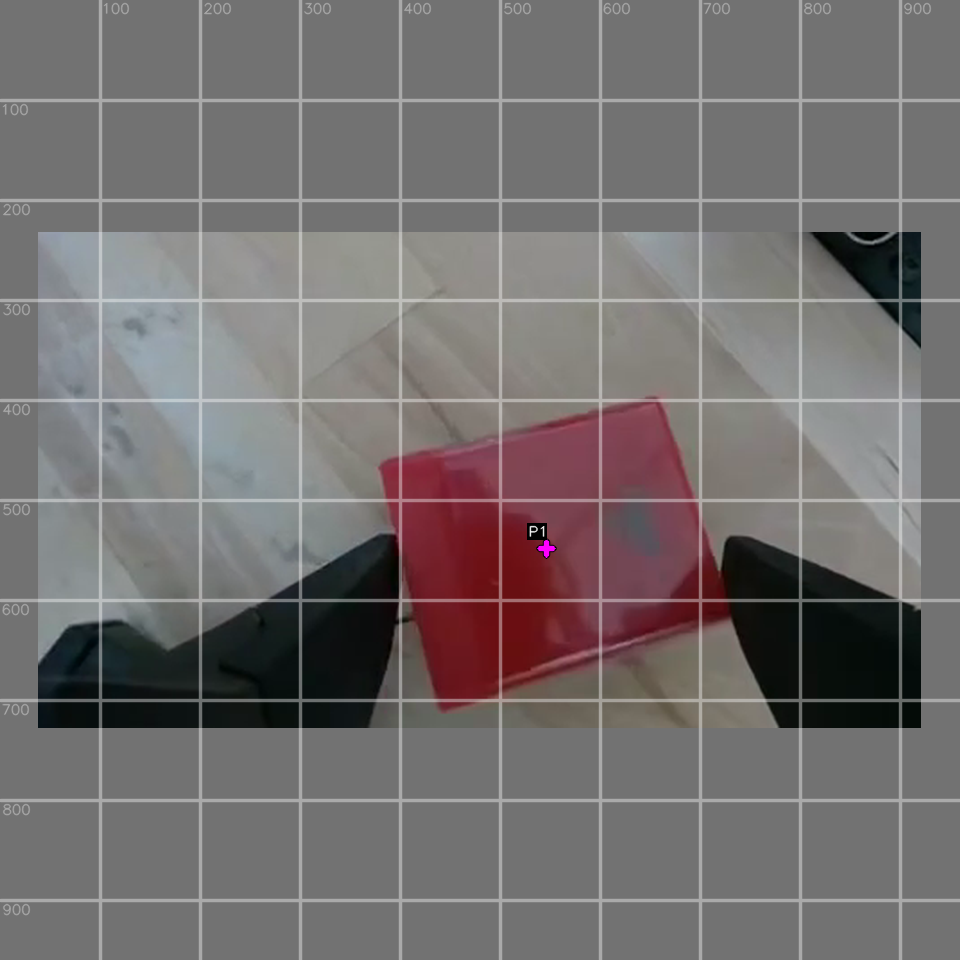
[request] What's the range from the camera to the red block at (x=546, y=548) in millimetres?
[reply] About 107mm
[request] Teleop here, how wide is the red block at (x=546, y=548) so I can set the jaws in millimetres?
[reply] About 57mm
